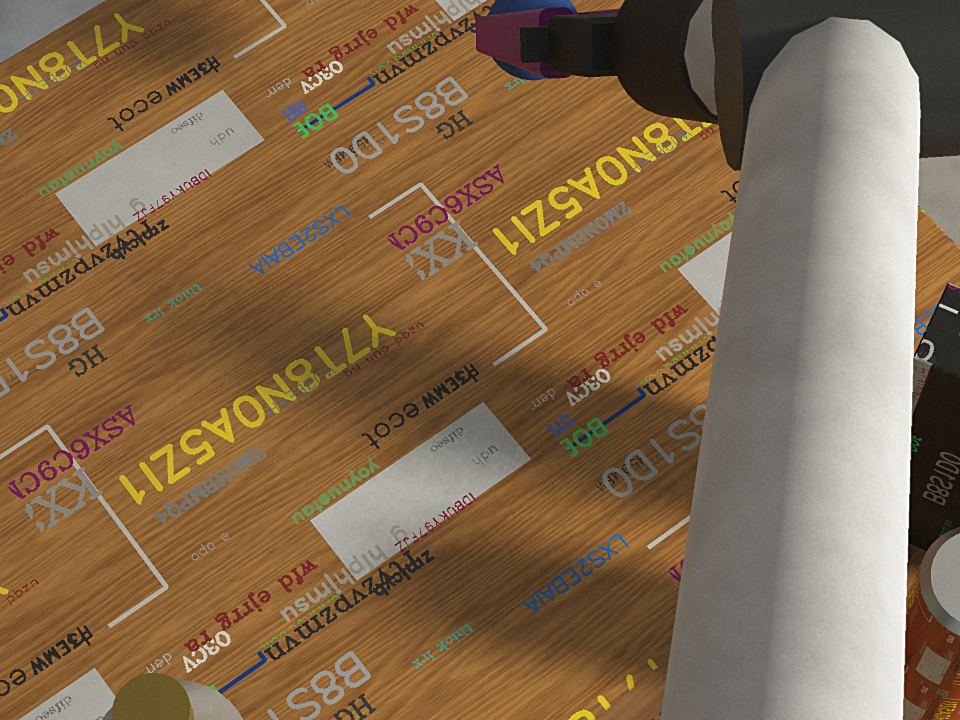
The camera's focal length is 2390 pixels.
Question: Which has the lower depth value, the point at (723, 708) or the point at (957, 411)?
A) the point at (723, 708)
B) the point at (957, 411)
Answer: A

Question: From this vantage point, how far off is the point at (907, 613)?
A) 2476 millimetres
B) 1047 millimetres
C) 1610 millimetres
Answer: B

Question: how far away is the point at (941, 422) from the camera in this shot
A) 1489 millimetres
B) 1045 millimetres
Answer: B

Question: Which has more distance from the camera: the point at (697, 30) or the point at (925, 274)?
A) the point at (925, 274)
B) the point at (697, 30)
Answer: A

